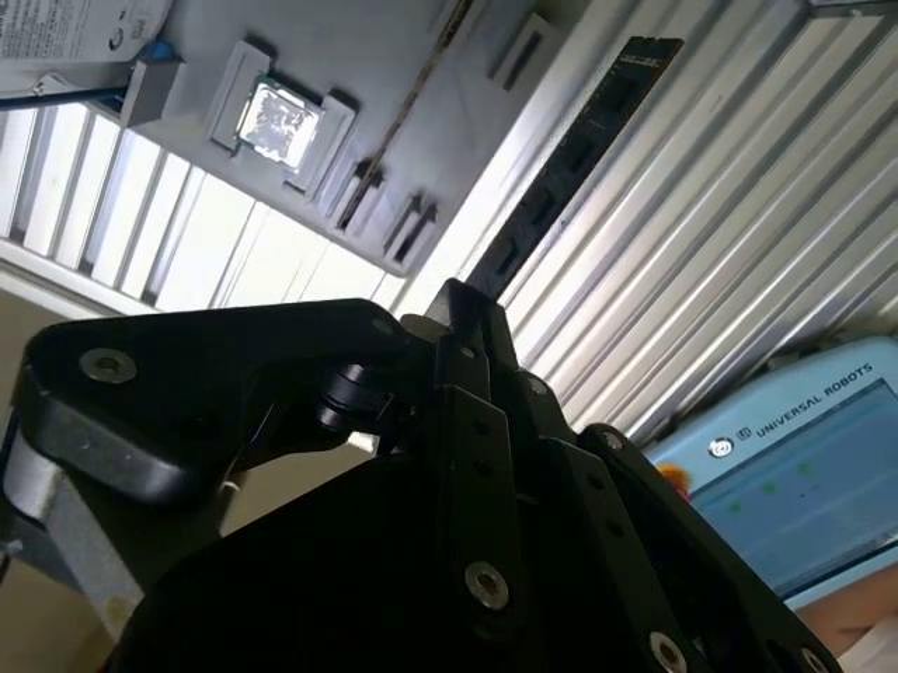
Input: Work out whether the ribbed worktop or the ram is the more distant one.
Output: the ribbed worktop
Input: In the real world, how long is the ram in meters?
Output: about 0.076 meters
